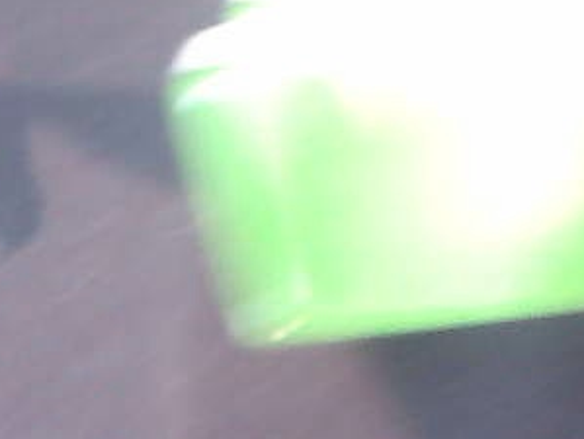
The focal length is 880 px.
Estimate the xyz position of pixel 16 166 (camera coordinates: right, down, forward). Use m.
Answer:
(-0.042, -0.008, 0.138)

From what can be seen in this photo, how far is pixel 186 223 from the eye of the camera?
0.142 metres

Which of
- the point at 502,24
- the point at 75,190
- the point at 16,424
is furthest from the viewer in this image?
the point at 16,424

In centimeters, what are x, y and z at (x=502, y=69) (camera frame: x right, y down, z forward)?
(2.0, -1.4, 8.4)

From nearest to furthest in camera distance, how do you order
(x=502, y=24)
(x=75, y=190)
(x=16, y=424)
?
(x=502, y=24) → (x=75, y=190) → (x=16, y=424)

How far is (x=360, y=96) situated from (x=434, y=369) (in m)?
0.080

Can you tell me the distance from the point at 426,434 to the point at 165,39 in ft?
0.272

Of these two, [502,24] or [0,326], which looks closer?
[502,24]

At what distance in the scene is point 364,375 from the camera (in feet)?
0.506

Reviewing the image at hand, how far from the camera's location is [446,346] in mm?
151

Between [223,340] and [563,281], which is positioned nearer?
[563,281]

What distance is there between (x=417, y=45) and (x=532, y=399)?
0.092 meters

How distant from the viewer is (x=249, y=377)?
155 millimetres

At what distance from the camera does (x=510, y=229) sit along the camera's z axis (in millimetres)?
91

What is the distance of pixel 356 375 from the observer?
0.154 meters

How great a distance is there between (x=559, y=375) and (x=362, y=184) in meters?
0.081

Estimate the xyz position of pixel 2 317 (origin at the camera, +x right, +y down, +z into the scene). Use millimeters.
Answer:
(-48, 16, 151)

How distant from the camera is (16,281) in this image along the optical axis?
14.8cm

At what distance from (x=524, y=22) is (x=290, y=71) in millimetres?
23

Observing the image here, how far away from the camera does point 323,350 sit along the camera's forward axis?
152mm

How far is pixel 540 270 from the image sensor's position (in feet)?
0.304
